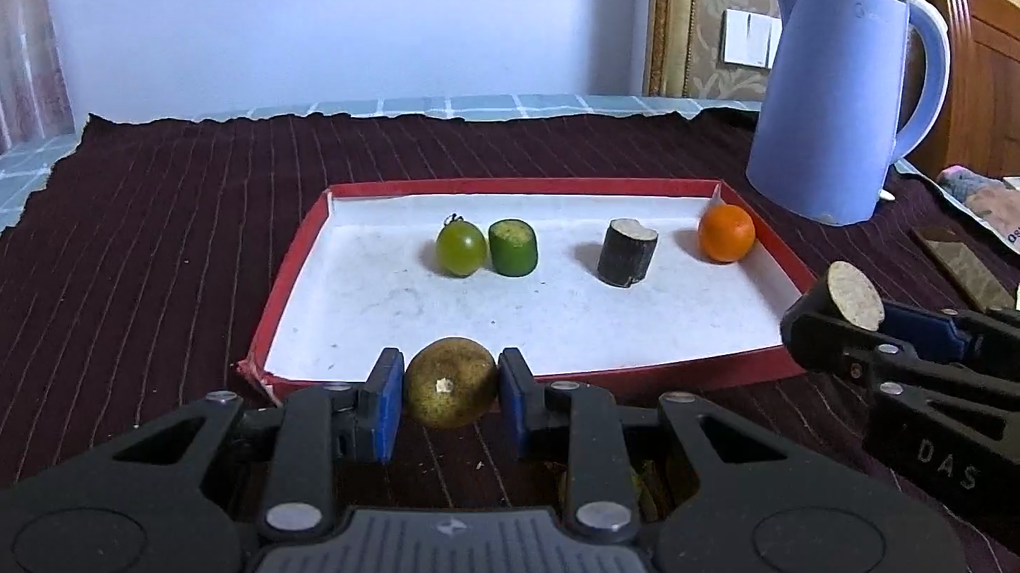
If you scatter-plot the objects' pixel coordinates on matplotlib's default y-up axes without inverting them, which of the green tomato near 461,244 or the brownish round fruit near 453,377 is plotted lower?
The green tomato.
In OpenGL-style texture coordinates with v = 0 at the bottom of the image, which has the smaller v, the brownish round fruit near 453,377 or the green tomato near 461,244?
The brownish round fruit.
